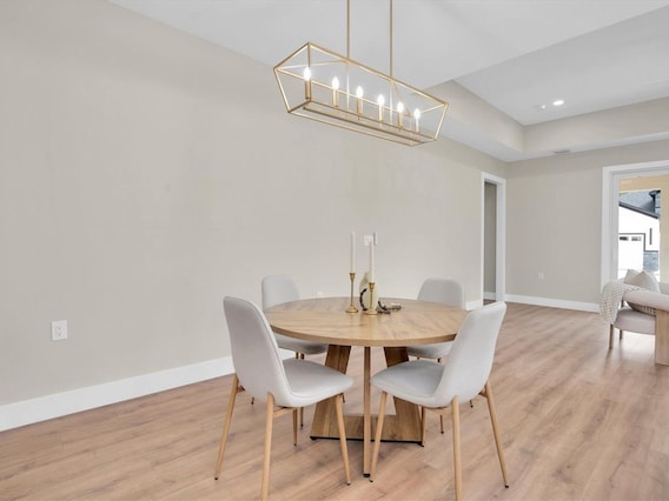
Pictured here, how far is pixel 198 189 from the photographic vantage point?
2.89 metres

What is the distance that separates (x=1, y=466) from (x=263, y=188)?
93.2 inches

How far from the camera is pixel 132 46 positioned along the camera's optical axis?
2565 mm

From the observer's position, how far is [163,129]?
2.71 m

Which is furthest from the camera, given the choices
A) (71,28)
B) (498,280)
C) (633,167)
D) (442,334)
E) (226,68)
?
(498,280)

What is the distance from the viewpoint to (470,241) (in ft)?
19.7

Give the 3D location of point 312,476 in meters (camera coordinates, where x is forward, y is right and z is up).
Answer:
(1.74, -0.10, -1.03)

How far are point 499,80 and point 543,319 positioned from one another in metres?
3.27

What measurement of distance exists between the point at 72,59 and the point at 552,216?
673cm

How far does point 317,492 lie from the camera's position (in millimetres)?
1629

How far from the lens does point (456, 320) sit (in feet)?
6.18

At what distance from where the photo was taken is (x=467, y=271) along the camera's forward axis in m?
5.93

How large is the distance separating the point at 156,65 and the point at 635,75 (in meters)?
5.02

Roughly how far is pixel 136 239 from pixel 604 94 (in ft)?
18.7

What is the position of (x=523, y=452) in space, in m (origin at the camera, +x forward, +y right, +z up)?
(1.97, 0.97, -1.04)

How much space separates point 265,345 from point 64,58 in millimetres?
2224

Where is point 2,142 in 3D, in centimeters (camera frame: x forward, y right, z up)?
(210, -185, 60)

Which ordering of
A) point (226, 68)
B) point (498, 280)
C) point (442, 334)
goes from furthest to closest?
point (498, 280) > point (226, 68) > point (442, 334)

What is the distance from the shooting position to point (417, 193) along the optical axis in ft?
16.4

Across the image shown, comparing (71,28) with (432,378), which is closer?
(432,378)

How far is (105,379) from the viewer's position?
8.09ft

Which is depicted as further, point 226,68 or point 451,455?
point 226,68

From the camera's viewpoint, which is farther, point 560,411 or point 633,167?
point 633,167
